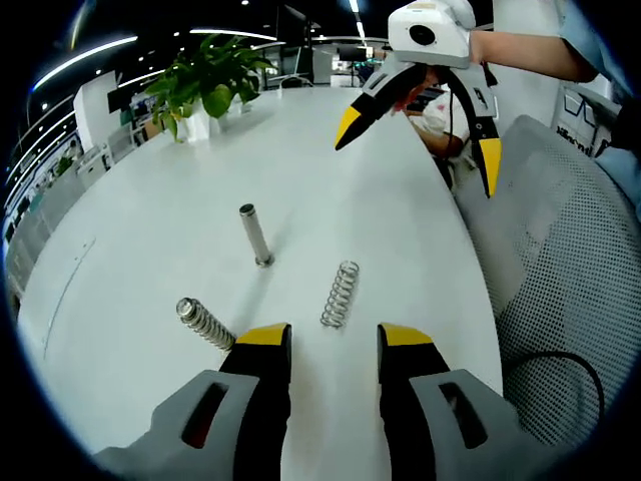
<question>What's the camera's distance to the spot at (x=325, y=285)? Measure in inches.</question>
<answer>6.3</answer>
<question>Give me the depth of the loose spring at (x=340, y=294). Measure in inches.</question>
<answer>6.1</answer>
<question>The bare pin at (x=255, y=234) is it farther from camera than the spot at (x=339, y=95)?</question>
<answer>No.</answer>
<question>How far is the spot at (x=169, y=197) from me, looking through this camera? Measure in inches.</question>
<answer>10.5</answer>
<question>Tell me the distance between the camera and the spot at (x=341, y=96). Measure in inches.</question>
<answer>35.9</answer>
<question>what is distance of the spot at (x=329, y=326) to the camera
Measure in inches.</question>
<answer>5.4</answer>
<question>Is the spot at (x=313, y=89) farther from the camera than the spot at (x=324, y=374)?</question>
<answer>Yes.</answer>
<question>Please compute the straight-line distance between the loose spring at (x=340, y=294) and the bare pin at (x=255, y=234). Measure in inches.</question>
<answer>3.0</answer>
